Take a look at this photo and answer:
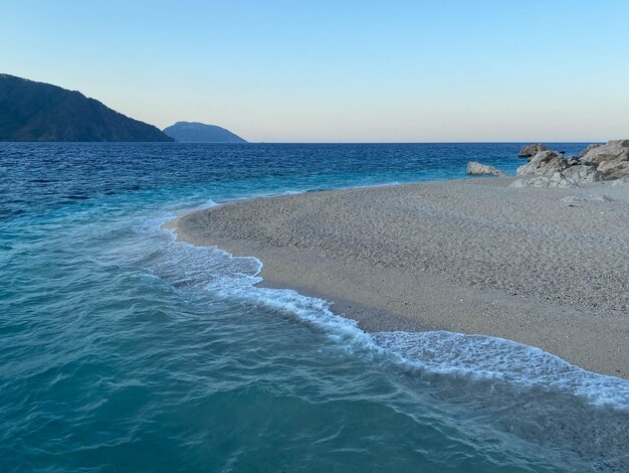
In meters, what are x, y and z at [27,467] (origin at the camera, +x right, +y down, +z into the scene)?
(-3.89, 3.13, 5.85)

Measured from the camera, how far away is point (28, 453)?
6105 millimetres

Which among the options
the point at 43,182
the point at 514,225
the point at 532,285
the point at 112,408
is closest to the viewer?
the point at 112,408

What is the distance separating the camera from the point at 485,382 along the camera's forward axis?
7.79m

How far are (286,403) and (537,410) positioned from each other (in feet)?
13.5

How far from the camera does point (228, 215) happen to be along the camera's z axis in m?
22.7

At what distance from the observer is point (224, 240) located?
1791 cm

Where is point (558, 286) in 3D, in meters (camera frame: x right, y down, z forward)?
(6.50, 1.33, 11.49)

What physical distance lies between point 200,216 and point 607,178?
35.7 meters

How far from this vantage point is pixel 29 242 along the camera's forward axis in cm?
1812

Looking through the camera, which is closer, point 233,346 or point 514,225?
point 233,346

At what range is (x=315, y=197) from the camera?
91.4ft

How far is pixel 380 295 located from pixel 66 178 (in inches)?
1588

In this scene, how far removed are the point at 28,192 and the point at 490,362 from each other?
114ft

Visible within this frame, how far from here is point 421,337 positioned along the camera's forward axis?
31.3ft

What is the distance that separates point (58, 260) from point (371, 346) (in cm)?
1227

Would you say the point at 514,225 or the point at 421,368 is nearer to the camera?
the point at 421,368

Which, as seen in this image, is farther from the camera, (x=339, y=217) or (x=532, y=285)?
(x=339, y=217)

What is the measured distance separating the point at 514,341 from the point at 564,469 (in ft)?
12.0

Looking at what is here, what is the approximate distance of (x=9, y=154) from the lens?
247 feet

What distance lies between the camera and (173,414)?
6.98 meters

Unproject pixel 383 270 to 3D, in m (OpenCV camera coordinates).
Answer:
(2.10, 1.03, 13.17)

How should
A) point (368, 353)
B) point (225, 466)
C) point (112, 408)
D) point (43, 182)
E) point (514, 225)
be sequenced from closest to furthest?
point (225, 466), point (112, 408), point (368, 353), point (514, 225), point (43, 182)
